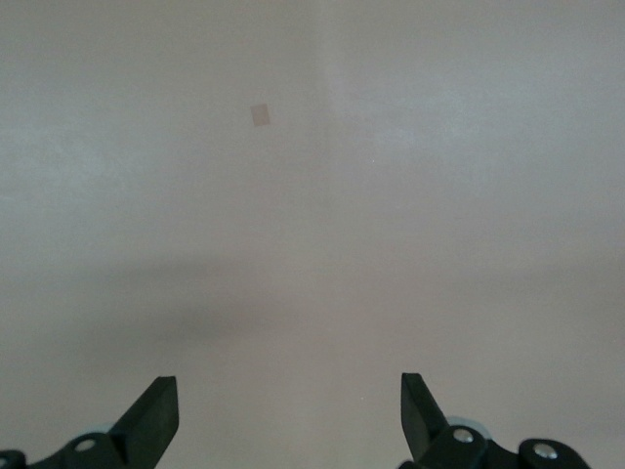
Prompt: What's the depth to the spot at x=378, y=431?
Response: 63.1 cm.

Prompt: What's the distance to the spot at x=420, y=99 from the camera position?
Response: 55.0 cm.

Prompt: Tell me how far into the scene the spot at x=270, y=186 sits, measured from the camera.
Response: 56.4 cm.

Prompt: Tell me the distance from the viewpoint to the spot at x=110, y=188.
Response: 55.9 cm.

